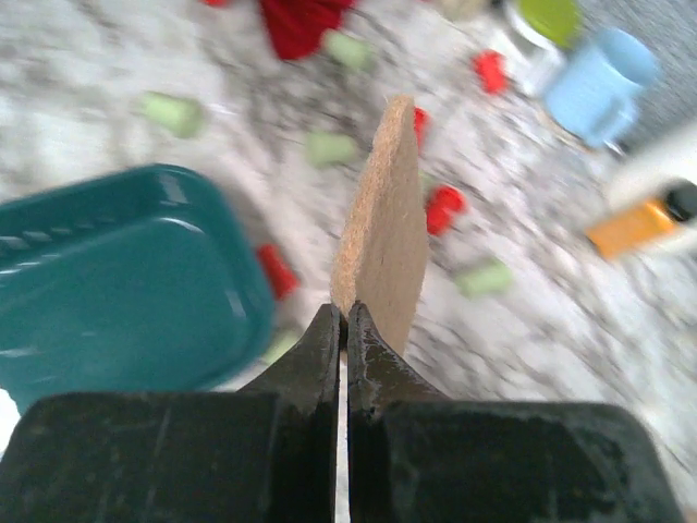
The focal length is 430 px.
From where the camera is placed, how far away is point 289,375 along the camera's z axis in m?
0.086

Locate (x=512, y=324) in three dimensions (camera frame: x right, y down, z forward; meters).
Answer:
(0.161, 0.060, 0.425)

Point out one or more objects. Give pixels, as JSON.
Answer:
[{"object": "thin brown card", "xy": [380, 218]}]

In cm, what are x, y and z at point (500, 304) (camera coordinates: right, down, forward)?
(15.0, 4.1, 42.9)

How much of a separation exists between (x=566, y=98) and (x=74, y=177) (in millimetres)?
524

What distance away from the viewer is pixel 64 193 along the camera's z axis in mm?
277

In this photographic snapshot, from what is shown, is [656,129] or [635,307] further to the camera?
[656,129]

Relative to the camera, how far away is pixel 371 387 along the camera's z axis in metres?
0.078

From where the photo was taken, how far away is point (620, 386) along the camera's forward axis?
1.443 ft

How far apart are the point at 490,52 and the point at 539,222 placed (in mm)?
209

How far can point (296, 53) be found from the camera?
0.446 meters

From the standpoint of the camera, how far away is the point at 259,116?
1.369 ft

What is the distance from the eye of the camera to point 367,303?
15.5cm

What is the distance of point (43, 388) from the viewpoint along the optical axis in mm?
293

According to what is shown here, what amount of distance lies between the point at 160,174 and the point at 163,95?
10.7cm

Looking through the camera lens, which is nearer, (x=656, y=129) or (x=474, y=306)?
(x=474, y=306)

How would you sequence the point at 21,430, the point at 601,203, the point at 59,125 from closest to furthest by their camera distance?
the point at 21,430, the point at 59,125, the point at 601,203

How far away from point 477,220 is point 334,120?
0.183 metres
